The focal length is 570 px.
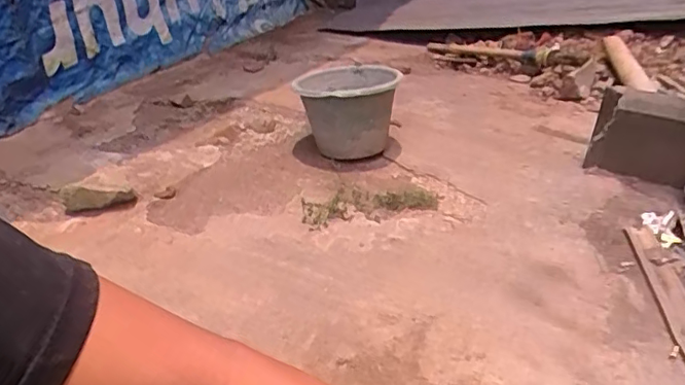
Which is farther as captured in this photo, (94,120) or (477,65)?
(477,65)

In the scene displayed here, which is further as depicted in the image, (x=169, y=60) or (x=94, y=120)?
(x=169, y=60)

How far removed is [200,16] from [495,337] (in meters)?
1.60

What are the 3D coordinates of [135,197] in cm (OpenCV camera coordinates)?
(-45.0, 1.0, 124.8)

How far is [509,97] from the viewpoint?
1741 mm

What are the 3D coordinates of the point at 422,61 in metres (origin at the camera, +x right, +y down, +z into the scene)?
(0.278, -0.457, 2.000)

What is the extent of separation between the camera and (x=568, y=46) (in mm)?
1902

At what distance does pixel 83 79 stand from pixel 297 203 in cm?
86.6

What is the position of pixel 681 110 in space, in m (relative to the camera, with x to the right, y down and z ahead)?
(0.720, -0.174, 1.219)

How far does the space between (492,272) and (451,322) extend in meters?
0.15

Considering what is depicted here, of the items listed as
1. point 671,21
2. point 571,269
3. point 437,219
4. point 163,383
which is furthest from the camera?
point 671,21

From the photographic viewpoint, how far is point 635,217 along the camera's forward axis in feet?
3.91

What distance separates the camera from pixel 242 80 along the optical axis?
73.10 inches

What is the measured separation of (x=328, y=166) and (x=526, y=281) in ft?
1.82

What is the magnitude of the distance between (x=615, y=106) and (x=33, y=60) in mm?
1508

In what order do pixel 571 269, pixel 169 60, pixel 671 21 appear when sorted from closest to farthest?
pixel 571 269
pixel 671 21
pixel 169 60

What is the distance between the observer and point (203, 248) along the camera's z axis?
3.753 ft

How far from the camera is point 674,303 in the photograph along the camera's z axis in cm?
98.7

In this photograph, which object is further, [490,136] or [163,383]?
[490,136]

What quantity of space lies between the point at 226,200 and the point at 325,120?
0.955ft

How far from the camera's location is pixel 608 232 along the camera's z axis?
1.16 m

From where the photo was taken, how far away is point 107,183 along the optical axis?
121.5 cm

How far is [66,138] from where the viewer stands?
147.0cm
